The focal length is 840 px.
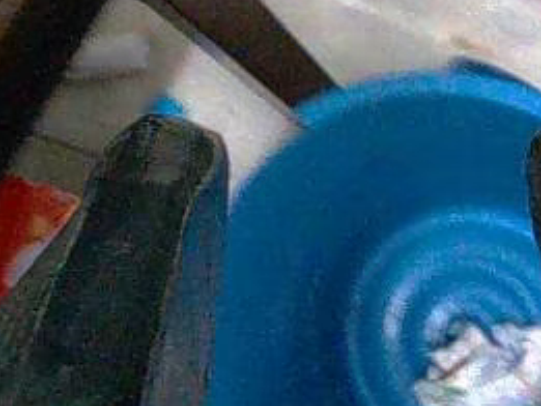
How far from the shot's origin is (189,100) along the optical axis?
75.3cm

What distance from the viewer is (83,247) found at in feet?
0.236

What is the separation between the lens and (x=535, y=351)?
62.0 centimetres

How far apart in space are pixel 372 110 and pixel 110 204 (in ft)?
1.280

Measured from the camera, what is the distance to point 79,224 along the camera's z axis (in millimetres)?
75

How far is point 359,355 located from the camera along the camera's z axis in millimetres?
664

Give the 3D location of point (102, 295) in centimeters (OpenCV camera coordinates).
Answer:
(-1.3, 0.7, 6.8)

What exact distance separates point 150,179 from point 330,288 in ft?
1.838

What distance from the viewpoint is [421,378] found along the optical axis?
658 millimetres

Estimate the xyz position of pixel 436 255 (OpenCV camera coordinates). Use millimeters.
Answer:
(130, 41, 667)

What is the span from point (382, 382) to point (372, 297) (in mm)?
63

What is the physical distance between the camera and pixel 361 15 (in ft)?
2.344

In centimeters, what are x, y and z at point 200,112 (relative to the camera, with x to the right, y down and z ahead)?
(-6.3, -8.1, 75.3)

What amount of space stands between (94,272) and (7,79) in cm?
27.3

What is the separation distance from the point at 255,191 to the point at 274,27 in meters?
0.106

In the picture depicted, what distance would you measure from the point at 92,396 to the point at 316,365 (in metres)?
0.567

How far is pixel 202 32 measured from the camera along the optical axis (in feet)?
1.476

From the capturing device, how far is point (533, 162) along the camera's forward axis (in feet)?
0.317
